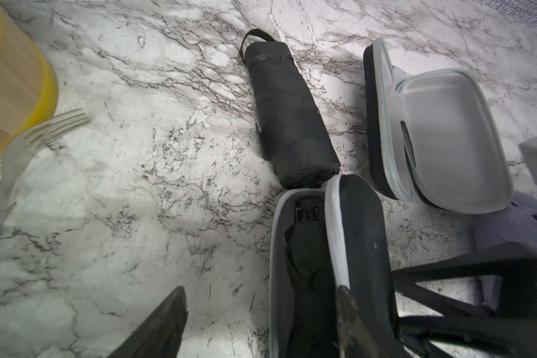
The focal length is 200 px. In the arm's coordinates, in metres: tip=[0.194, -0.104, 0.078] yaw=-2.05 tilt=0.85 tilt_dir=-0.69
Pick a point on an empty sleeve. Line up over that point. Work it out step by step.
Empty sleeve: at (447, 139)
Where the gripper would land: (235, 281)
Offset right in the picture ≈ 0.266 m
Offset up in the picture ≈ 0.152 m
Picture right, in the arm's axes = (cos(yaw), sin(yaw)) = (cos(-2.05), sin(-2.05)) = (-0.461, -0.887)
Picture up, in the arm's axes = (-sin(yaw), cos(yaw)) = (0.887, -0.461)
Move = offset right × picture right + offset up × picture up = 0.266 × (-0.461, -0.887) + 0.152 × (0.887, -0.461) = (0.012, -0.306) m
New position = tip + move = (0.194, -0.104) + (0.012, -0.306) = (0.206, -0.410) m
Length of the move = √(0.012² + (-0.306)²) = 0.306 m
Lined up before moving (within 0.02 m)? 0.306 ≥ 0.02, so no
